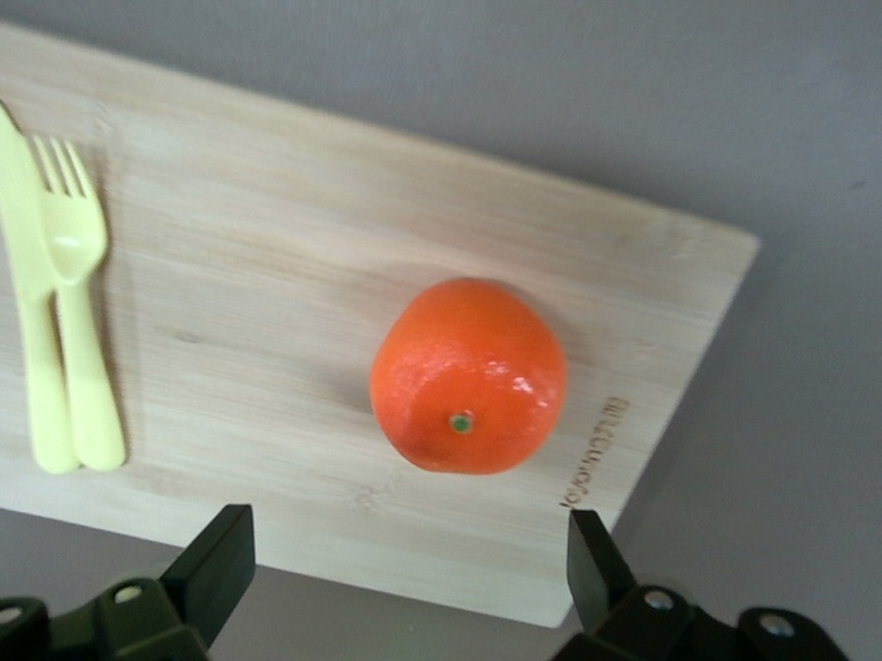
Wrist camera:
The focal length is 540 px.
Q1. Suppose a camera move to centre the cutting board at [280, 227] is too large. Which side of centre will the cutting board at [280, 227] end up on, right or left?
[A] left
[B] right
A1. [B] right

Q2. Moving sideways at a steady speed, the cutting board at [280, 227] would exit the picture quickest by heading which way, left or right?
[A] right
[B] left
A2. [B] left

